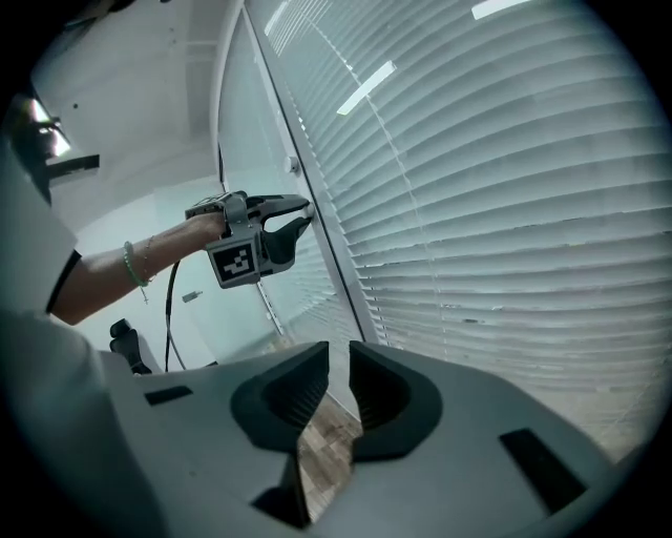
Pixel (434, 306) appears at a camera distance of 0.19 meters.
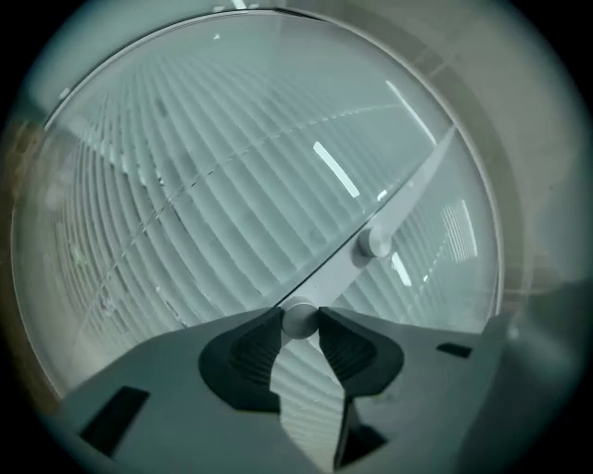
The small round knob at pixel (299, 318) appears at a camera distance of 0.09 meters.
